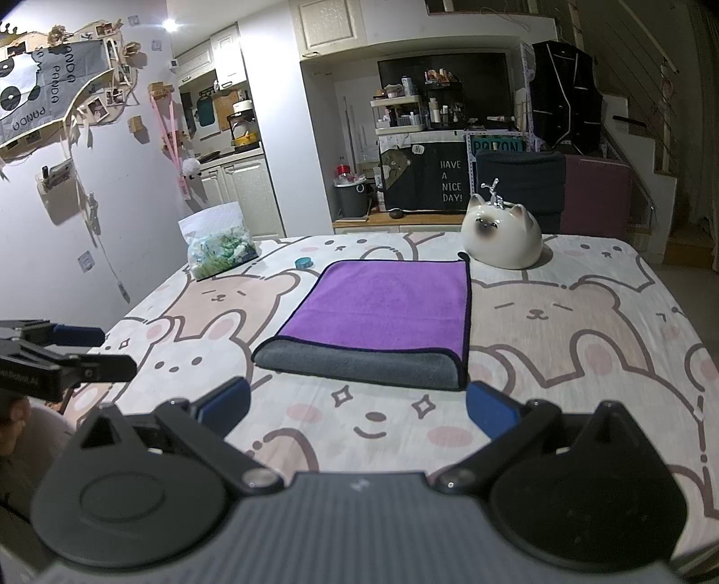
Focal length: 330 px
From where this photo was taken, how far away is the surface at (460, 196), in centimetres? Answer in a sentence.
The surface at (460, 196) has a depth from the camera of 214.1 centimetres.
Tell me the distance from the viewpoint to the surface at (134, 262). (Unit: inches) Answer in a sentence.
The distance from the camera to the surface at (134, 262) is 39.5 inches.
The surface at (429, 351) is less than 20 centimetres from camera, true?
no
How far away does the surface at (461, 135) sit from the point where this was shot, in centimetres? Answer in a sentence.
The range from the camera to the surface at (461, 135) is 189.2 centimetres.
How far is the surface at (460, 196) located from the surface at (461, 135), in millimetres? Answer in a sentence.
The surface at (461, 135) lies at a distance from the surface at (460, 196) of about 432 millimetres.
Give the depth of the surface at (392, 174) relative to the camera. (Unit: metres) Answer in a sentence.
From the viewpoint of this photo, the surface at (392, 174) is 2.228 metres away.
